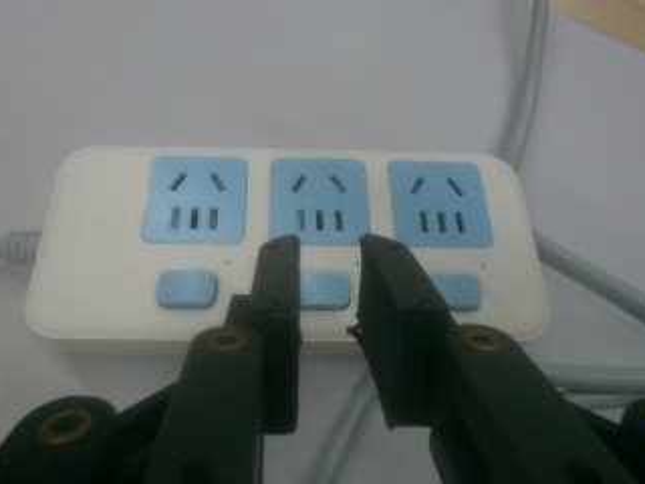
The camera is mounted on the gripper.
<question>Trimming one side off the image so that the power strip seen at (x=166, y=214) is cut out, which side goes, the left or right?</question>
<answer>left</answer>
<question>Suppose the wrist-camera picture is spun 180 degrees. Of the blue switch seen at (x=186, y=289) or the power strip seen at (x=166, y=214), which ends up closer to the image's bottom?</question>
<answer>the power strip</answer>
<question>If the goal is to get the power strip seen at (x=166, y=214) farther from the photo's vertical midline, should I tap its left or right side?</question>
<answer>right</answer>
